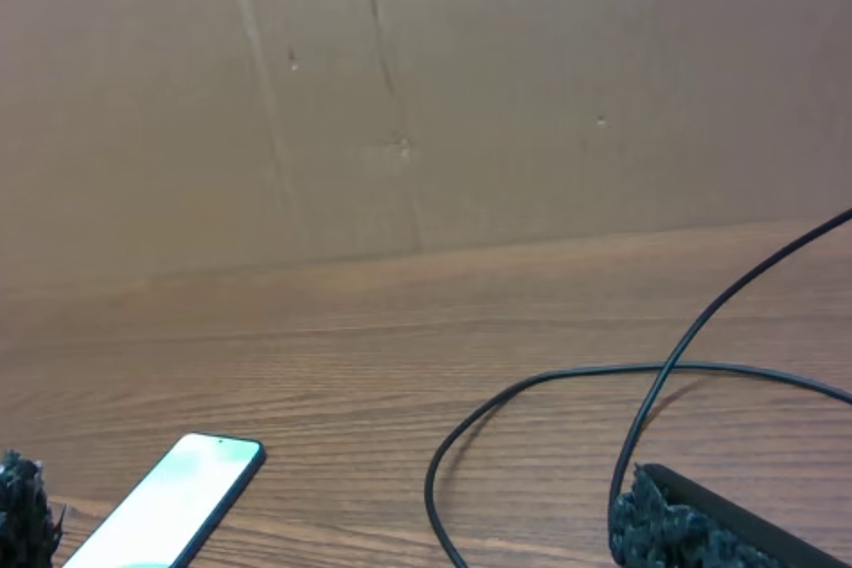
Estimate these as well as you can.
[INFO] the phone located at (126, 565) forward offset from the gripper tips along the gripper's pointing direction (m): 0.16
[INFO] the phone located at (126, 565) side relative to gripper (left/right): left
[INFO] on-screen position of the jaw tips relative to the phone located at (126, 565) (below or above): above
